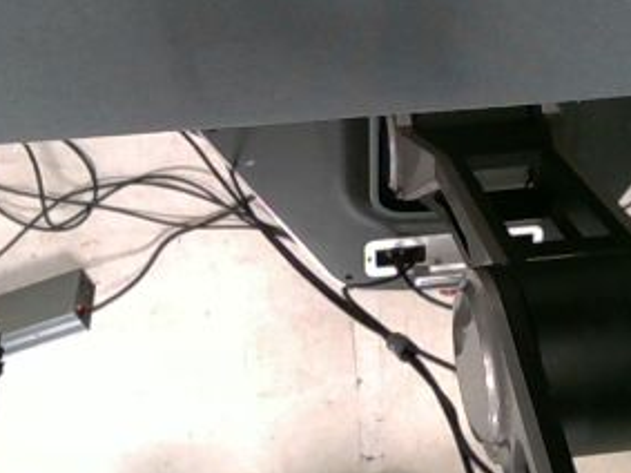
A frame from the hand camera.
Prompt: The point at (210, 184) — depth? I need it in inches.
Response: That's 51.7 in.

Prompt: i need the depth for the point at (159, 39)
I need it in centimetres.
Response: About 19.9 cm from the camera.

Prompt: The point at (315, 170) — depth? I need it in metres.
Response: Roughly 0.933 m.

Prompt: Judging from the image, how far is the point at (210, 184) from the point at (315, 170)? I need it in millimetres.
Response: Roughly 413 mm in a straight line.

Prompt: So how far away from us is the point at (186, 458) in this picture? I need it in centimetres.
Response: Around 176.6 cm.

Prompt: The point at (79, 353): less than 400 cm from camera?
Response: Yes.

